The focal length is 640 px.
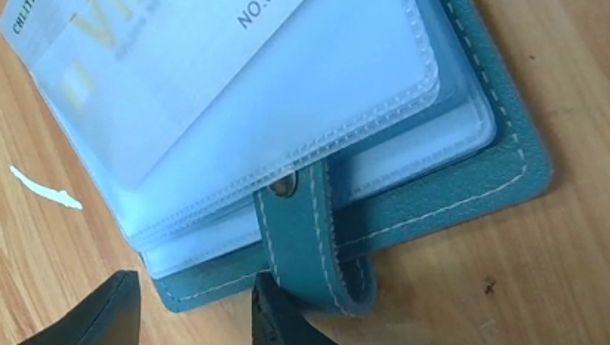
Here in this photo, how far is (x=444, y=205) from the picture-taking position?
11.4 cm

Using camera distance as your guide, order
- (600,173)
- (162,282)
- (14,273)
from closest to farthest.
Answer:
1. (600,173)
2. (162,282)
3. (14,273)

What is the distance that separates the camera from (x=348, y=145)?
11.4cm

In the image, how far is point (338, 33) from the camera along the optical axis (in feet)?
0.349

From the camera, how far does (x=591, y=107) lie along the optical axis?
0.104 m

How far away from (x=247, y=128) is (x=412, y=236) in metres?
0.036

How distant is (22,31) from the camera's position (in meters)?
0.147

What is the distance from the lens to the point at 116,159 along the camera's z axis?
144 mm

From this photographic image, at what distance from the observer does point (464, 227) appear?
12.0 centimetres

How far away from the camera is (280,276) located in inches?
5.03

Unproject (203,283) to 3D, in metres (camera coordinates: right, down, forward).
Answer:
(-0.025, 0.027, 0.150)

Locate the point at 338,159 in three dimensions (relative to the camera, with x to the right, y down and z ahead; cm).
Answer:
(0.5, -0.2, 11.7)

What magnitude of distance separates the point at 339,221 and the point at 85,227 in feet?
0.297

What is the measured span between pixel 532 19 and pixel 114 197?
0.314 feet

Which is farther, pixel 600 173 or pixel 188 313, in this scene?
pixel 188 313

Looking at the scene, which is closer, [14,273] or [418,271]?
[418,271]

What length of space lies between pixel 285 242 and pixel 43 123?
9.3 cm

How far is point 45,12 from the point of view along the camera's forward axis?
14.1 centimetres

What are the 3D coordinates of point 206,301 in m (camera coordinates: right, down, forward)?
(-0.025, 0.032, 0.155)

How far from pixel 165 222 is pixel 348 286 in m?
0.044

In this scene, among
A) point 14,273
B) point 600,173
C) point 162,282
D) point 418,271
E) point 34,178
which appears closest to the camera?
point 600,173

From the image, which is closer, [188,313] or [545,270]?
[545,270]

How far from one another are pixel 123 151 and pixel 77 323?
0.163ft
